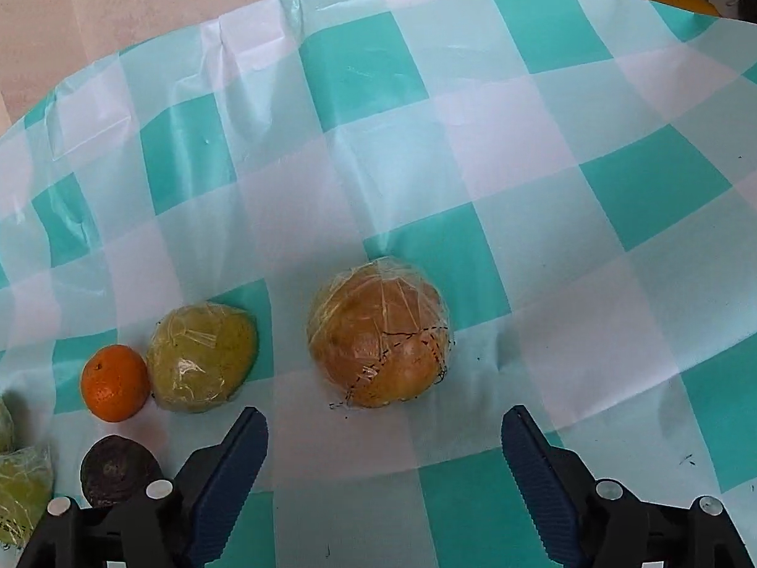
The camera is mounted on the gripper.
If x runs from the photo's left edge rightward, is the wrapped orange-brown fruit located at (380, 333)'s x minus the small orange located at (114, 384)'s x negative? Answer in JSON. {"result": "no"}
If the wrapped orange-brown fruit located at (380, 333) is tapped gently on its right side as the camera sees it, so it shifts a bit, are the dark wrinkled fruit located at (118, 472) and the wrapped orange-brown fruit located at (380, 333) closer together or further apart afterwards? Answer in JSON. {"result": "closer together"}
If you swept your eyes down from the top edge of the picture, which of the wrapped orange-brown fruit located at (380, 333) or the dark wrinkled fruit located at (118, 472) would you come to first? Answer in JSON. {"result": "the wrapped orange-brown fruit"}
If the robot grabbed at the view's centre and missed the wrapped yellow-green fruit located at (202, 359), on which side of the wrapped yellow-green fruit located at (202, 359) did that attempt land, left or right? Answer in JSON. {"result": "right"}
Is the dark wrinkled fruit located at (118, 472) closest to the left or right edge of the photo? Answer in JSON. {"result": "left"}
